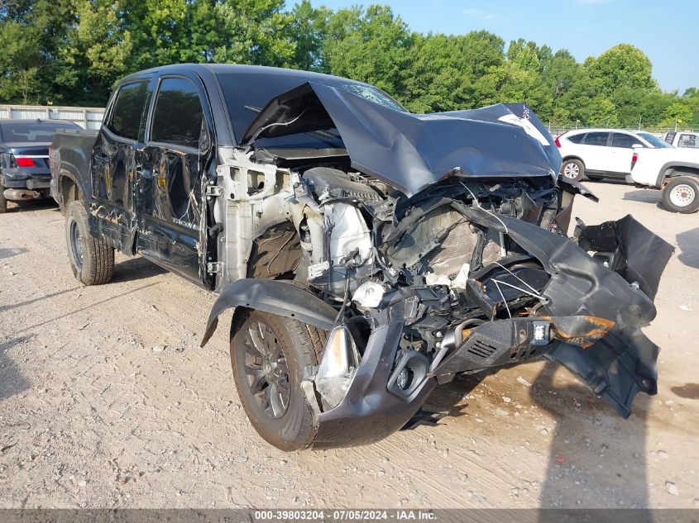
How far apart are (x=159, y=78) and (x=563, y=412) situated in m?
4.15

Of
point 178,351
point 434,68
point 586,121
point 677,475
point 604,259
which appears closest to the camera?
point 677,475

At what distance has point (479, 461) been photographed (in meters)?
3.24

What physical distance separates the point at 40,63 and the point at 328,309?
36842 mm

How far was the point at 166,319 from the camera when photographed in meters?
5.32

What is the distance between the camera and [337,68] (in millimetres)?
49938

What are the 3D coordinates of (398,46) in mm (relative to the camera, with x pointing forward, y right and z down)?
(50969, 4364, -19229)

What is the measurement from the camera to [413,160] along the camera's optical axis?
3.09 m

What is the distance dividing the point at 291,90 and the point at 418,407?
201 centimetres

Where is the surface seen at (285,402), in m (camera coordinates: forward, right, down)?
(3.16, -0.35, 0.78)

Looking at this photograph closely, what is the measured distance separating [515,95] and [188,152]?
58035 millimetres

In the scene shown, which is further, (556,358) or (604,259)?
(604,259)

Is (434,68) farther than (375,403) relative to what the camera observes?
Yes

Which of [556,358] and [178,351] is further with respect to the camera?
[178,351]

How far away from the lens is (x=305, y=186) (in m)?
3.22

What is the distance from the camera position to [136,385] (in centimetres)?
404

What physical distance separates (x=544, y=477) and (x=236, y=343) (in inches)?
75.7

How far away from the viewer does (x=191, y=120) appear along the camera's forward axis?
4297 millimetres

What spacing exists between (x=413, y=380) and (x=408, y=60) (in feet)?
163

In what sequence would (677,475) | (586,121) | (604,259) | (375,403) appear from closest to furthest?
(375,403)
(677,475)
(604,259)
(586,121)

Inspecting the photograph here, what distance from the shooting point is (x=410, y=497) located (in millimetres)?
2910

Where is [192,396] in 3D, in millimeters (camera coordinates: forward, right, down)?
(3916, -1080, 926)

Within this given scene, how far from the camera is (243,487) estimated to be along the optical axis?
9.78 ft
